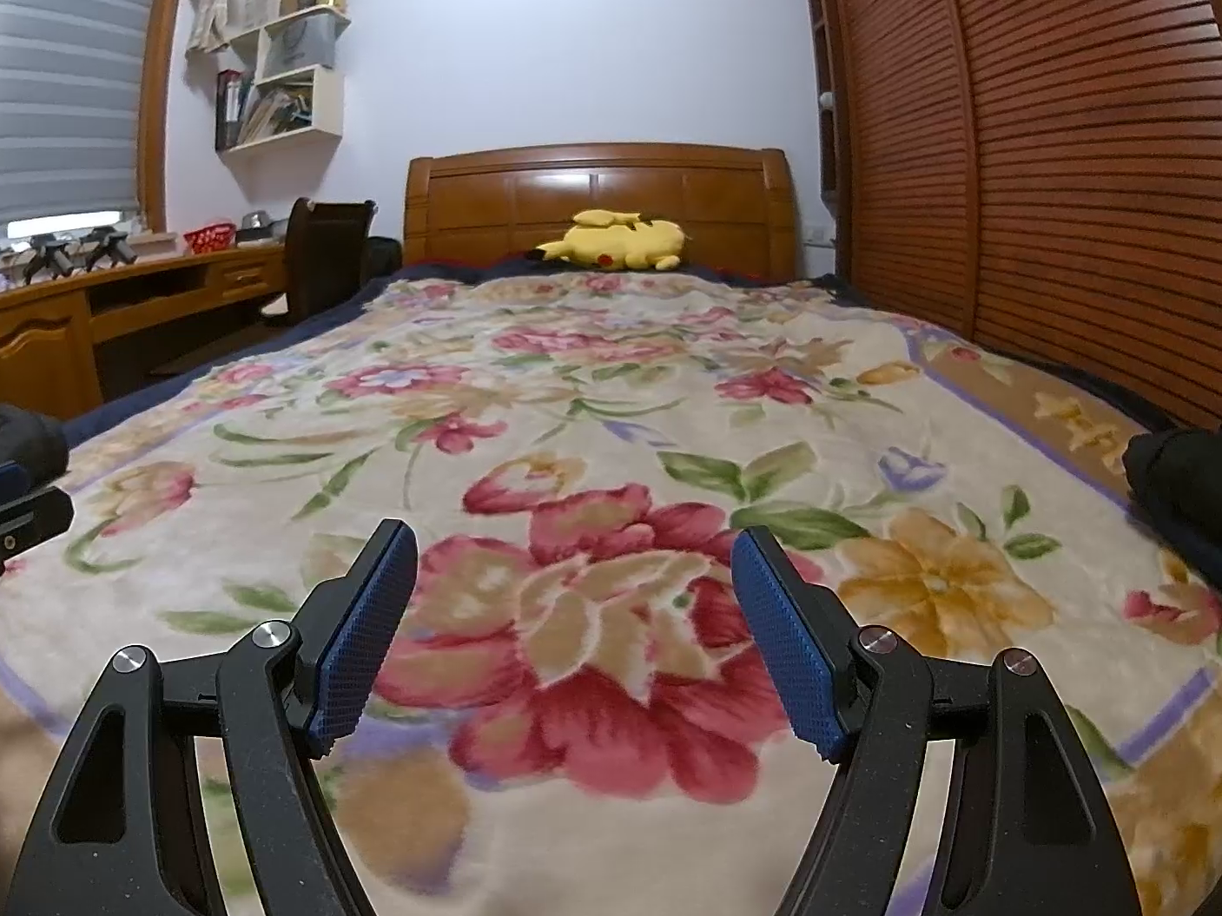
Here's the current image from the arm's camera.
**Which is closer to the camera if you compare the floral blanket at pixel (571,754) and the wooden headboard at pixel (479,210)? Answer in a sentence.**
Measured from the camera, the closer of the floral blanket at pixel (571,754) and the wooden headboard at pixel (479,210) is the floral blanket.

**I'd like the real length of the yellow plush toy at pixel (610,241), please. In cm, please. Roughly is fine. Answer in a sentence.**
In real life, the yellow plush toy at pixel (610,241) is about 39 centimeters long.

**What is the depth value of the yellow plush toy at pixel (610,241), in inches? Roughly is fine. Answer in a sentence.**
The depth of the yellow plush toy at pixel (610,241) is 66 inches.

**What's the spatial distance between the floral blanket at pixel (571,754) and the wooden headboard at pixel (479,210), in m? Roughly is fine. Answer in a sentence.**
Measured in 3D, the distance from the floral blanket at pixel (571,754) to the wooden headboard at pixel (479,210) is 1.95 meters.

